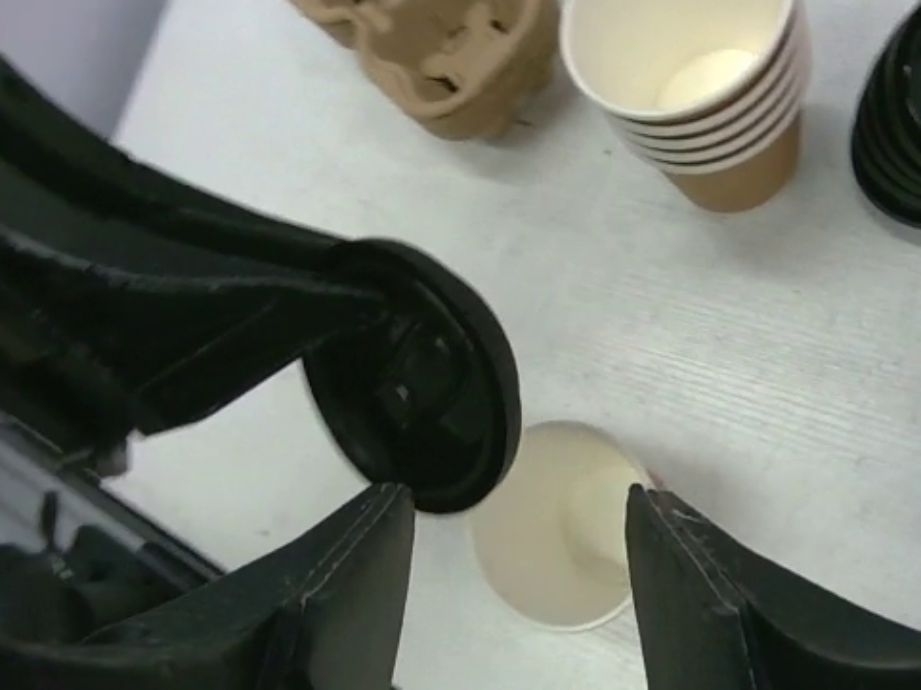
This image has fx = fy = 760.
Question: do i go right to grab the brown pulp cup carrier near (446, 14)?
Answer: No

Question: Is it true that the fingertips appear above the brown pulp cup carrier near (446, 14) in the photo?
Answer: No

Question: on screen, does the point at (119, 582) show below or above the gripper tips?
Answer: Below

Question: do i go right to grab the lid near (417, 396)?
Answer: No

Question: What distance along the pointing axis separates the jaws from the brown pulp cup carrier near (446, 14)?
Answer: About 14.9 in

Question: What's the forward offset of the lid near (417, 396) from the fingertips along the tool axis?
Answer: About 2.5 in

